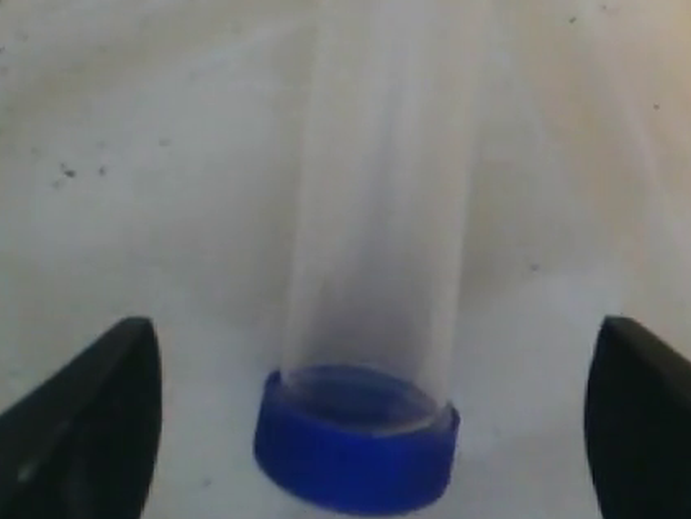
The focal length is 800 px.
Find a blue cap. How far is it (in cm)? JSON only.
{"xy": [336, 459], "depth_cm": 12.1}
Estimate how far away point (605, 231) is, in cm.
15.4
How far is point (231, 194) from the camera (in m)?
0.155
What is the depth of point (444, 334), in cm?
15.8
